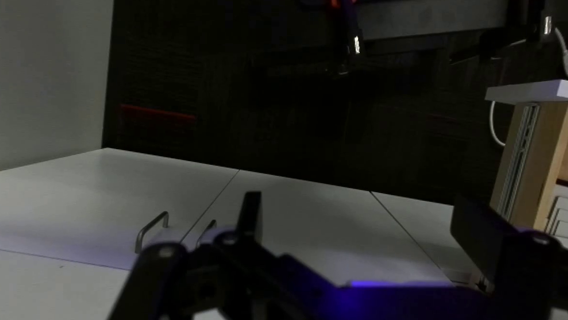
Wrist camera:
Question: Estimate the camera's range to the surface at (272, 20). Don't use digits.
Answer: one hundred centimetres

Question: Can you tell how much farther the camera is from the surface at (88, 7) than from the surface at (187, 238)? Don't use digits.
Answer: forty-seven centimetres

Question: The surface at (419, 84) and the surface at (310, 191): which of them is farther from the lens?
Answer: the surface at (419, 84)

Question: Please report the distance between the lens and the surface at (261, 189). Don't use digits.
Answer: ninety-six centimetres

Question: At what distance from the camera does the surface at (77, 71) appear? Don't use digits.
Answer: one hundred one centimetres

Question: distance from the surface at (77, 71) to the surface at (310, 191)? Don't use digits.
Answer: seventy-four centimetres

